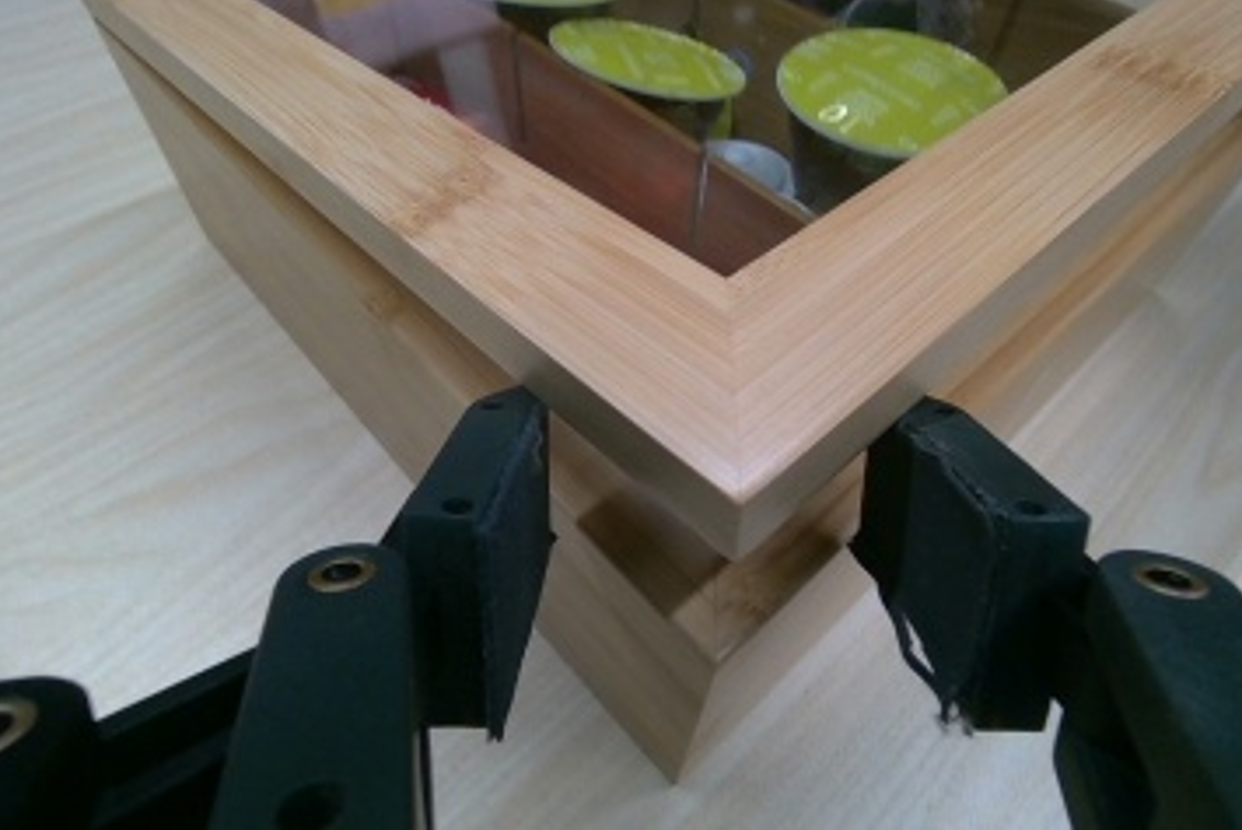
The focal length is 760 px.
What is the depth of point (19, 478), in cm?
19.7
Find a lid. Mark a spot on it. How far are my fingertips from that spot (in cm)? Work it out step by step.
Where the fingertips would meet: pixel (712, 460), depth ≈ 11.4 cm
Lid: pixel (645, 57), depth ≈ 19.5 cm
Forward = object depth - fingertip depth = 19.5 - 11.4 = 8.1 cm
Right of the fingertips ≈ -1.0 cm
Down from the fingertips ≈ -9.8 cm
Total distance = sqrt(forward^2 + right^2 + down^2) = sqrt(8.1^2 + (-1.0)^2 + (-9.8)^2) = 12.8 cm
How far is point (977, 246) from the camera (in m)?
0.094
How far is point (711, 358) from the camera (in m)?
0.084
